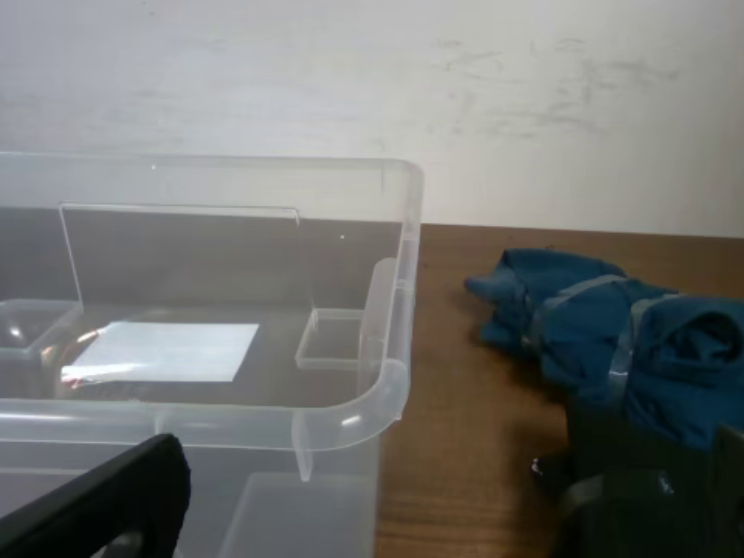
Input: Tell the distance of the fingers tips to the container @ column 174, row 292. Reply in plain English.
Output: It measures 0.406 metres.
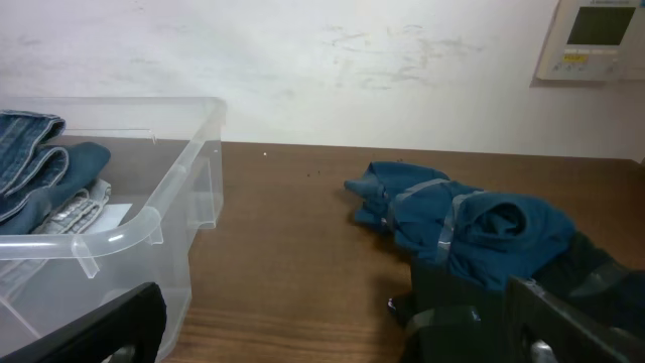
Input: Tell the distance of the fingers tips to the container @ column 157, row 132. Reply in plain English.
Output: It measures 0.376 metres.
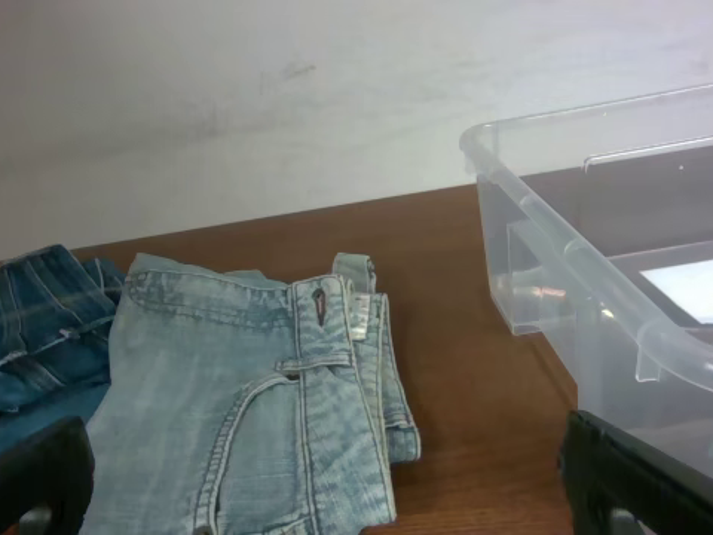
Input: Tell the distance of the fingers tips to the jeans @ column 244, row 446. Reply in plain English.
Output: It measures 0.192 metres.
